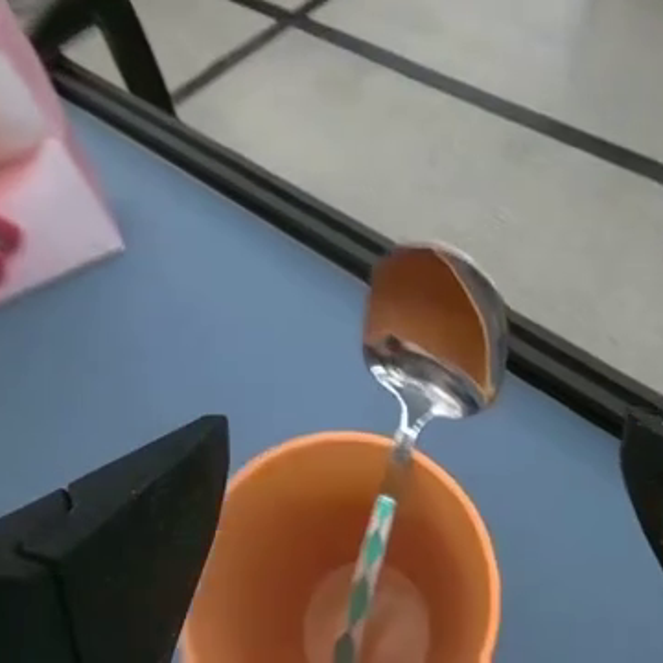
Prompt: Sweeping left in the camera image, does the gripper travel toward or away from the cup?
(A) toward
(B) away from
Response: A

Prompt: If the wrist camera were remounted upside down, on which side of the cup would the gripper show up in its photos, left or right?
(A) right
(B) left
Response: B

